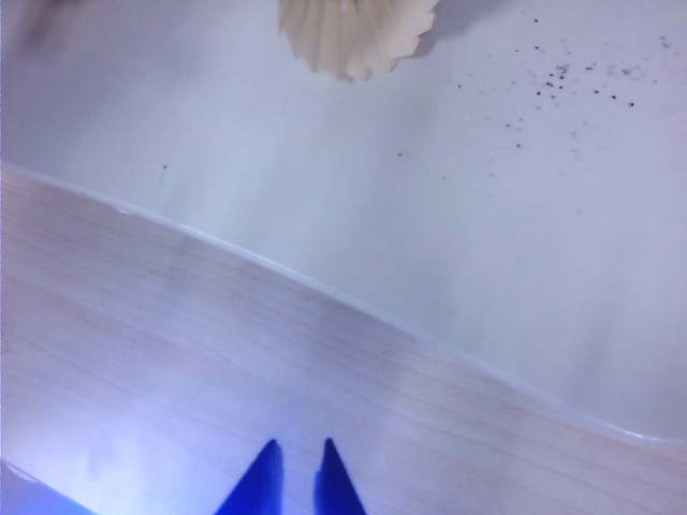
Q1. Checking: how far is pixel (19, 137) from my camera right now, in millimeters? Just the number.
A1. 256

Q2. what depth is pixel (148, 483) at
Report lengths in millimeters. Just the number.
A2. 252

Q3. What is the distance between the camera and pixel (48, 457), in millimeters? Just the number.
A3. 270

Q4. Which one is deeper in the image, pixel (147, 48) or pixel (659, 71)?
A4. pixel (147, 48)

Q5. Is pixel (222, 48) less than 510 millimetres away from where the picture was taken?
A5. yes

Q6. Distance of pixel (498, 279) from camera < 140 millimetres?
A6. no

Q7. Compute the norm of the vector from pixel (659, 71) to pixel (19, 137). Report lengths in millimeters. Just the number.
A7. 297

